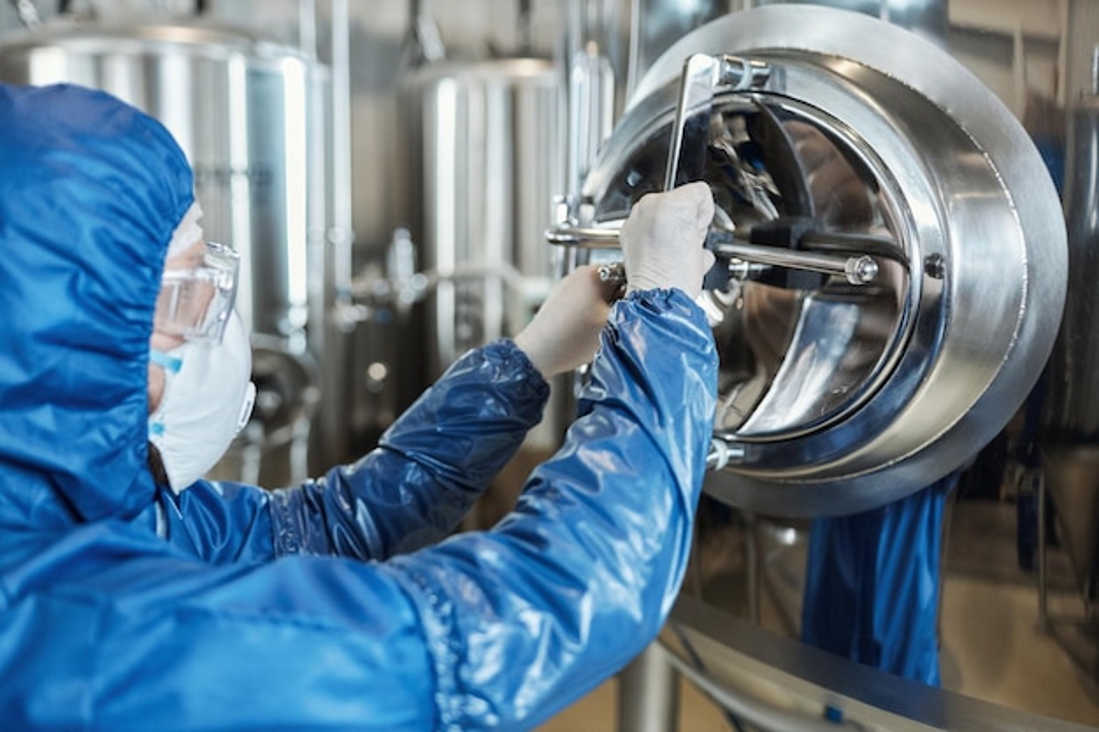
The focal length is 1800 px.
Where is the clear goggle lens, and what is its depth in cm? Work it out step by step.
Position in the image: (199, 295)
Opposite edges: (171, 334), (232, 250)
Apparent size = sqrt((232 - 171)^2 + (334 - 250)^2) = 104 px
Actual size: about 8.9 cm
Distance = focal length * actual size / apparent size = 1800 * 8.9 / 104 = 154.0 cm
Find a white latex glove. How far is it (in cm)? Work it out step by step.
Position in the image: (669, 239)
Opposite edges: (648, 288), (690, 183)
Apparent size = sqrt((690 - 648)^2 + (288 - 183)^2) = 113 px
Actual size: about 9.9 cm
Distance = focal length * actual size / apparent size = 1800 * 9.9 / 113 = 157.7 cm
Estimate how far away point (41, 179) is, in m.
1.40
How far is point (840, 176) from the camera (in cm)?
170.0
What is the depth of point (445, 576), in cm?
139.7
